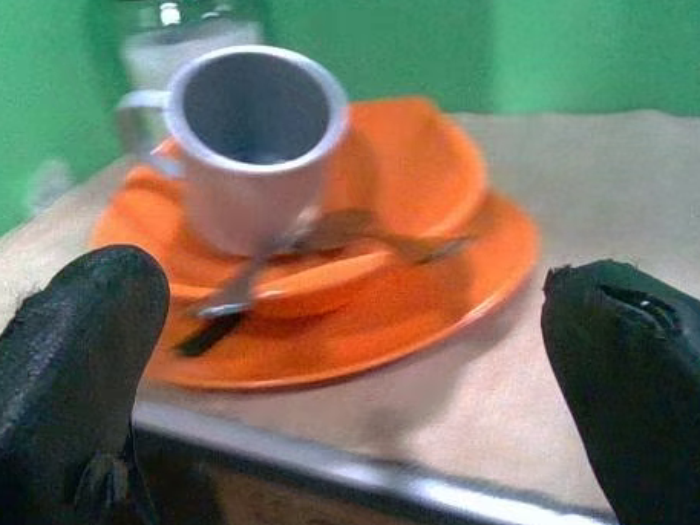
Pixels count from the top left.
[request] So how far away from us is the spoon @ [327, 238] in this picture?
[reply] 30.3 cm
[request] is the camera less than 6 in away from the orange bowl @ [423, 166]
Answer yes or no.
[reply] No
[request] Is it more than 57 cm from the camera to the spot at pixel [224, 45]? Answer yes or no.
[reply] No
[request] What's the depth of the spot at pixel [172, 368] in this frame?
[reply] 27.9 cm
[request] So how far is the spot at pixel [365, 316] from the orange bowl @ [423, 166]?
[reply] 8.8 cm
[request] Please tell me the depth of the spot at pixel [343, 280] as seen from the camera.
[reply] 25.3 cm
